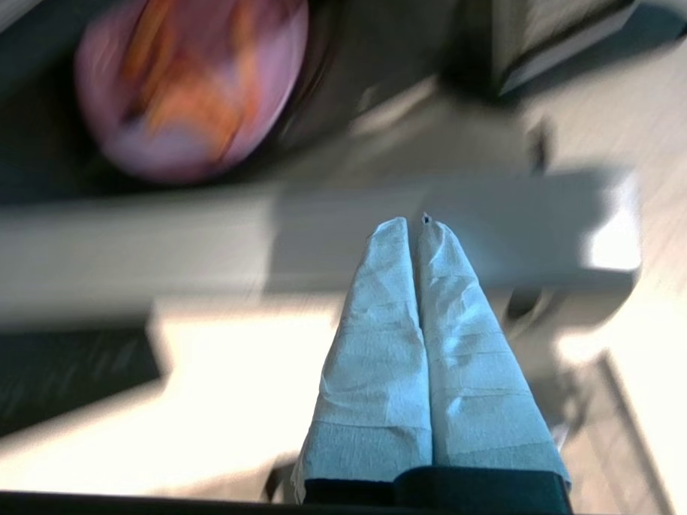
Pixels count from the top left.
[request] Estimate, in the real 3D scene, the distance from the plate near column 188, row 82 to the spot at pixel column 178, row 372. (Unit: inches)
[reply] 10.6 inches.
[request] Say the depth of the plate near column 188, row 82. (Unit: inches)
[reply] 16.6 inches.
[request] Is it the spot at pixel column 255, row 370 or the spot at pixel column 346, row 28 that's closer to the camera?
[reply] The spot at pixel column 346, row 28.
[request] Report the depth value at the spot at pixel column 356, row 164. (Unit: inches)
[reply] 17.1 inches.
